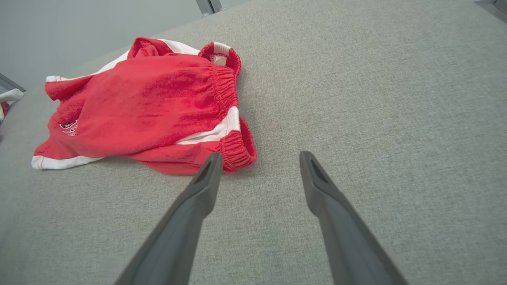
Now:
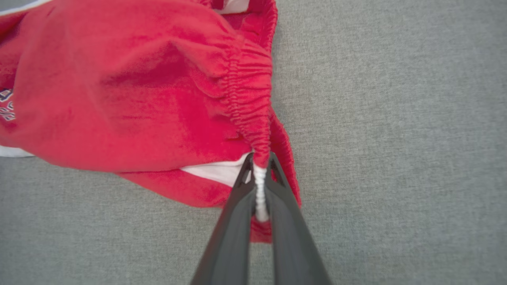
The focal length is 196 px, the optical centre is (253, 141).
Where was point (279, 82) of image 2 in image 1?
[245, 100]
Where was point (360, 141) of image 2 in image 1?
[296, 126]
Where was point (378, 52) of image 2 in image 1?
[305, 76]
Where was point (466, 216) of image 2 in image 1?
[377, 164]
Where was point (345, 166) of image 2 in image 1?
[287, 142]
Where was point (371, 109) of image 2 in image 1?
[302, 107]
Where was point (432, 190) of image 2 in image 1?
[348, 149]
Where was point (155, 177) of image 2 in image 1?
[162, 161]
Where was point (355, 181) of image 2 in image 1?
[294, 151]
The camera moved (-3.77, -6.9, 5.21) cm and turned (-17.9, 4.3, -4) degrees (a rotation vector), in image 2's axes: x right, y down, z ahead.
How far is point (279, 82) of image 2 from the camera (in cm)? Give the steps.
Same point in image 1: (245, 100)
Lens distortion: small
Corrected for the turn = (245, 100) rotated by (17.9, -4.3, 4) degrees = (234, 28)
Shift in y = 28 - 82 = -54 px
Pixels from centre = 28 - 141 = -113 px
Depth = (focal length * move down - pixels from centre * move ahead) / shift = (196 * (-6.9) - (-113) * 5.21) / (-54) = (-1352.4 - (-588.73)) / (-54) = -763.67 / (-54) = 14.1 cm
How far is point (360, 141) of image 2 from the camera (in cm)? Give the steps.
Same point in image 1: (296, 126)
Lens distortion: small
Corrected for the turn = (296, 126) rotated by (17.9, -4.3, 4) degrees = (287, 64)
Shift in y = 64 - 141 = -77 px
Pixels from centre = 64 - 141 = -77 px
Depth = (focal length * move down - pixels from centre * move ahead) / shift = (196 * (-6.9) - (-77) * 5.21) / (-77) = (-1352.4 - (-401.17)) / (-77) = -951.23 / (-77) = 12.4 cm
